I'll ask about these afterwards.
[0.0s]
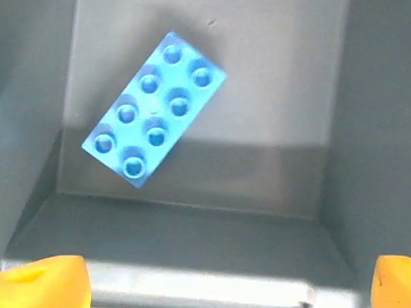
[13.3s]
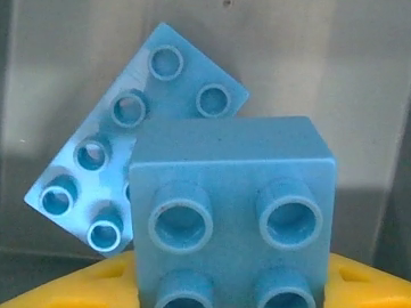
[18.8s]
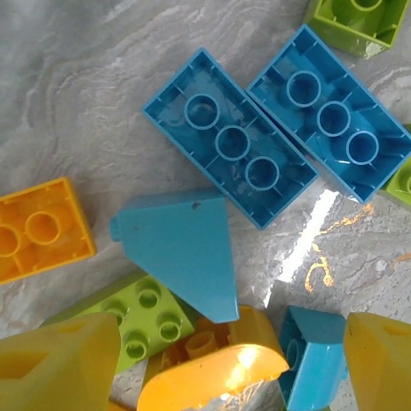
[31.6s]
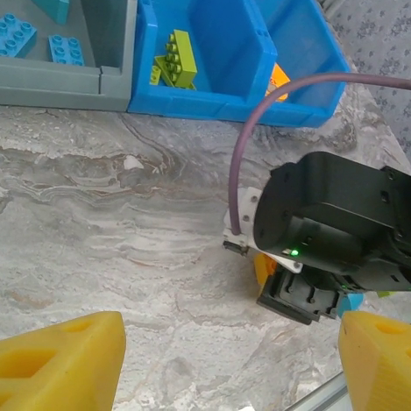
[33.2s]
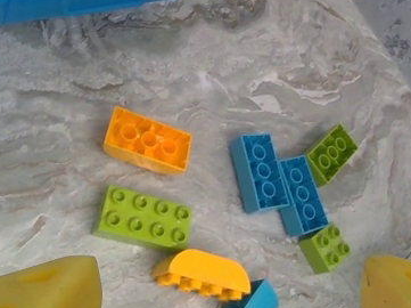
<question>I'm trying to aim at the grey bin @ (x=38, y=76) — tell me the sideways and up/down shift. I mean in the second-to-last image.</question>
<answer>left by 17.2 cm / up by 4.1 cm</answer>
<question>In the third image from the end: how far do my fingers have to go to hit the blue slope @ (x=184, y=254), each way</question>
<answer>left by 1.7 cm / up by 0.1 cm / forward by 3.5 cm</answer>
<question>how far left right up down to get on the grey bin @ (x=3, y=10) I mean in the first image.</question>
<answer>left by 7.0 cm / up by 4.1 cm</answer>
